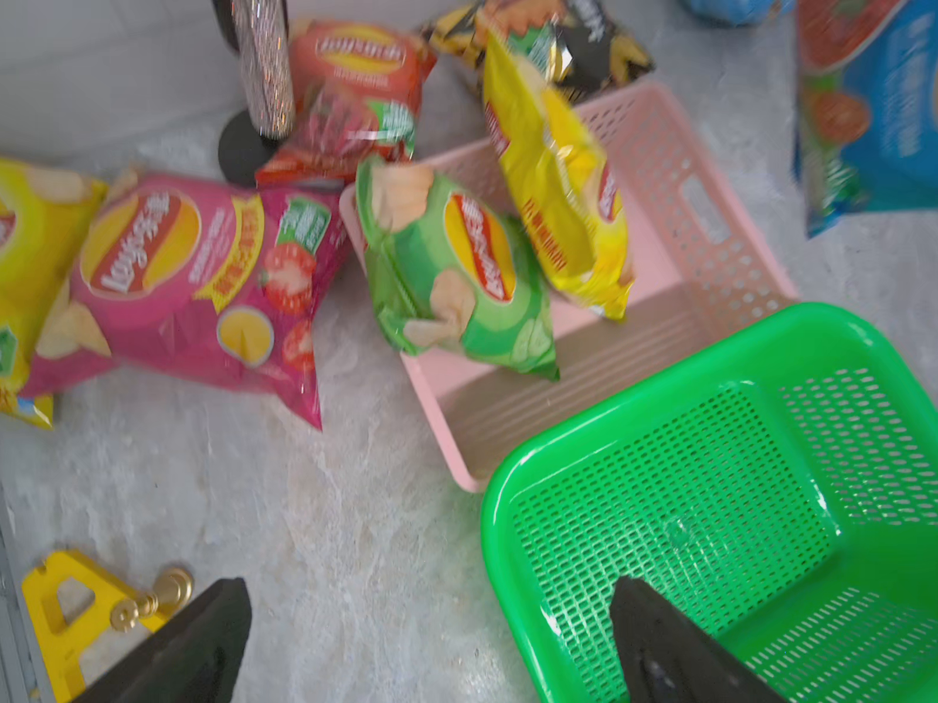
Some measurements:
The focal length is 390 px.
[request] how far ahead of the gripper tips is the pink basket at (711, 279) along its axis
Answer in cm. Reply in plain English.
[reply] Moving straight along its axis, the tool tip reaches the level of the pink basket at (711, 279) after 32.4 cm.
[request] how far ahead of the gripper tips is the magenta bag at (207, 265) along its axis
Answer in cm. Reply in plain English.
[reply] Moving straight along its axis, the tool tip reaches the level of the magenta bag at (207, 265) after 21.3 cm.
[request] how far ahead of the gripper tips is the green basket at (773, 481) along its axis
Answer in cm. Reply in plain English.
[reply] Moving straight along its axis, the tool tip reaches the level of the green basket at (773, 481) after 22.5 cm.
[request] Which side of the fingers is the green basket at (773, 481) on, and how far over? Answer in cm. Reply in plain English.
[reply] Lining my fingers up with the green basket at (773, 481) takes a sideways move of 32.5 cm right.
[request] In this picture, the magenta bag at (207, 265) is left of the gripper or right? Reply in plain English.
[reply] To line up with the magenta bag at (207, 265), the gripper must shift left.
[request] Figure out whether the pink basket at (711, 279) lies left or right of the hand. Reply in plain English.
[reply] With respect to the fingers, the pink basket at (711, 279) is located on the right.
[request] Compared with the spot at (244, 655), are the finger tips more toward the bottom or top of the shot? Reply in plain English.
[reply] The finger tips are nearer the top of the shot than the spot at (244, 655).
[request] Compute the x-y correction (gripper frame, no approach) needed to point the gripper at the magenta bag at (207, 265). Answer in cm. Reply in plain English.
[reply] The in-plane displacement from the gripper axis to the magenta bag at (207, 265) amounts to 15.9 cm left and 2.1 cm up.
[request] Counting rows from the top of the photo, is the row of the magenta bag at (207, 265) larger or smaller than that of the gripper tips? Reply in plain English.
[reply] The row number is smaller for the magenta bag at (207, 265).
